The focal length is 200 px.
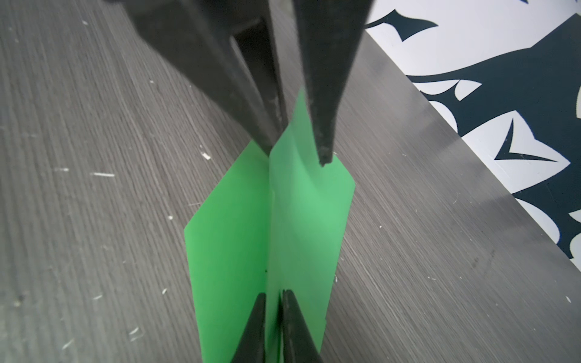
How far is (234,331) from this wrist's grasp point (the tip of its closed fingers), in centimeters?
3.0

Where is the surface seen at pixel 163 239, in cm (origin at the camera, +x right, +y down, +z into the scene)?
(-6.2, 2.8, 11.0)

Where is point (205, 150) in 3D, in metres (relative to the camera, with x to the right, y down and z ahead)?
(-0.052, -0.022, 0.147)

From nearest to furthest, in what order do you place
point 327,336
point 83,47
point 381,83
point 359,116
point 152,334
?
point 152,334 → point 327,336 → point 83,47 → point 359,116 → point 381,83

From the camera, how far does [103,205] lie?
0.350 feet

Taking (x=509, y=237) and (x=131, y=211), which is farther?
(x=509, y=237)

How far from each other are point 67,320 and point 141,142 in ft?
0.30

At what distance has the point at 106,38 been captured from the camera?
0.16 m

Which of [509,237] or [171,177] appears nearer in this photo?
[171,177]

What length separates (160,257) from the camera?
0.11 meters

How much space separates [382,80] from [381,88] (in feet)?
0.10

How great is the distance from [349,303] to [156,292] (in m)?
0.11

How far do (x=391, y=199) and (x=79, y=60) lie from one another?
277 millimetres

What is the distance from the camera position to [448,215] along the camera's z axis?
0.23 m

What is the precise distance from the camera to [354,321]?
0.13 m

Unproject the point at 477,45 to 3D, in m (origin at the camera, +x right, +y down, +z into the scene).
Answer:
(0.348, -0.226, 0.354)

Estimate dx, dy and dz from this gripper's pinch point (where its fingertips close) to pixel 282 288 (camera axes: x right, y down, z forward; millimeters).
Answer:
(3, 2, 15)

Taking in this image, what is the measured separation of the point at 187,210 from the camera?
12.2cm

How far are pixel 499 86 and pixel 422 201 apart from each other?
0.30 m

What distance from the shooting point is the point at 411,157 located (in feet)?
0.87

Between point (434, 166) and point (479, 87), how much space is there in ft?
0.71

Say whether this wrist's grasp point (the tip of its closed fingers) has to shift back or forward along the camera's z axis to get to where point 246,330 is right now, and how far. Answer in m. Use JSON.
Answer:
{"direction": "back", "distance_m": 0.024}

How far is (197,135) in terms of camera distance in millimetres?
150

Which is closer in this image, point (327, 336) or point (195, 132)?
point (327, 336)

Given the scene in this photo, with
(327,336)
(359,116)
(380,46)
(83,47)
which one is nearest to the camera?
(327,336)

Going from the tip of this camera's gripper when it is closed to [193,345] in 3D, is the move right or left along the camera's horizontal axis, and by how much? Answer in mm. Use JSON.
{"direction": "left", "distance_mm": 38}

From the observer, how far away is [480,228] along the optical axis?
0.25m
